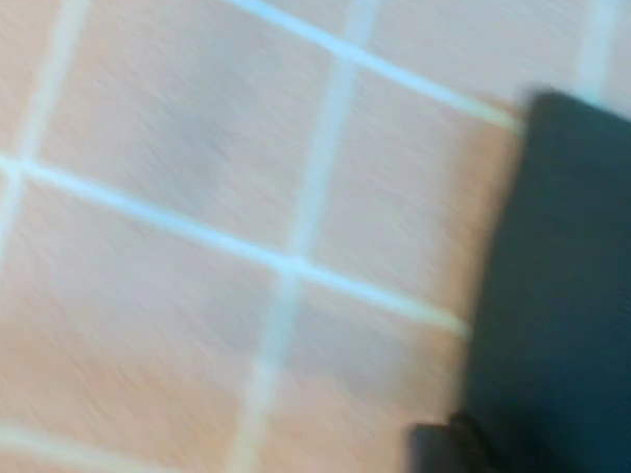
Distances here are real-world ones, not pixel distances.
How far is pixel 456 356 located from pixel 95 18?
0.09 meters

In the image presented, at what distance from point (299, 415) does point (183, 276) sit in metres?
0.03

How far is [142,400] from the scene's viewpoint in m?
0.15

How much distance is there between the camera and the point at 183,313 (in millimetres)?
154

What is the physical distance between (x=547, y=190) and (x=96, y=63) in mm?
80

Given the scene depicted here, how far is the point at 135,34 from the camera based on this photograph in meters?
0.16

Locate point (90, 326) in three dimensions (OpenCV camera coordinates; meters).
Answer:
(-0.036, 0.014, 0.149)

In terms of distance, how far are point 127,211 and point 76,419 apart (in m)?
0.04

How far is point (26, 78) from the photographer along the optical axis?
0.15 m

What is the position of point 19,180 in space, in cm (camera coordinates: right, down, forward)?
(-4.8, -0.9, 15.1)

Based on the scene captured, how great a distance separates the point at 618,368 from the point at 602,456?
0.01 meters

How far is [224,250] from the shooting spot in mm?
158

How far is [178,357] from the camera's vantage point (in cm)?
15.2

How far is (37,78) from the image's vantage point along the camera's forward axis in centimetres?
15.5

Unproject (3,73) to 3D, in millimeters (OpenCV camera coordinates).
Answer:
(-51, -27, 153)

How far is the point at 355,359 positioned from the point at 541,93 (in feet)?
0.20

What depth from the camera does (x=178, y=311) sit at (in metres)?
0.15

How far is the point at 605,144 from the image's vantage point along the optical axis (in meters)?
0.17
